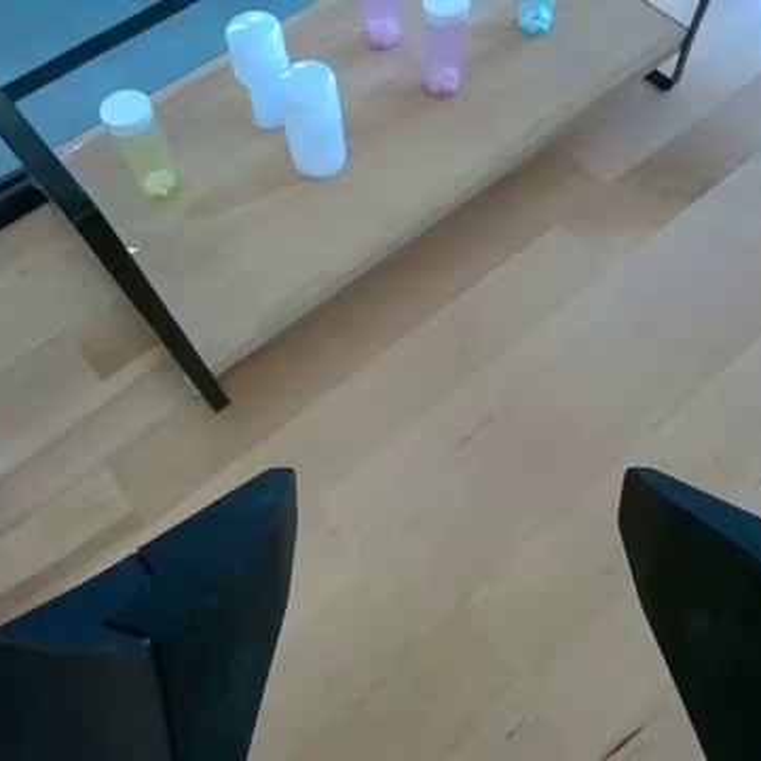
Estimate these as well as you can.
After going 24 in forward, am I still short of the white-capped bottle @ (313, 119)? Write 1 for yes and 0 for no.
0
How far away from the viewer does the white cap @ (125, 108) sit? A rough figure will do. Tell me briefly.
Maybe 14 in.
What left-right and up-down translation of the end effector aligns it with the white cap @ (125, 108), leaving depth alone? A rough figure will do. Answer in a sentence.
Move the gripper 6 in left and 3 in up.
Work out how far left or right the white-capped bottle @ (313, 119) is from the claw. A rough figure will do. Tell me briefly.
2 in left.
